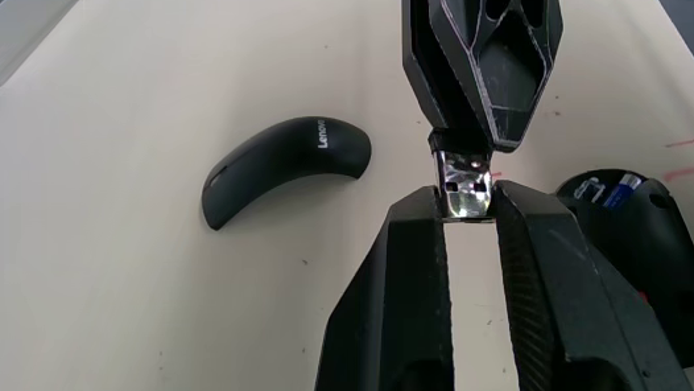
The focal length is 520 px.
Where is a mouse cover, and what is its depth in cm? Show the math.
Location: (288, 169)
Edges: (202, 193), (364, 133)
Span in the image = √((364 − 202)² + (193 − 133)²) = 173 px
True span ≈ 10.8 cm
Distance = focal length × true span / span in the image = 520 × 10.8 / 173 = 32.5 cm
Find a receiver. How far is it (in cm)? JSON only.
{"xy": [465, 193], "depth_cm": 9.7}
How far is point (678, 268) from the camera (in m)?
0.210
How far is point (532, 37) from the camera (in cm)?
10.1
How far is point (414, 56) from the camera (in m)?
0.116
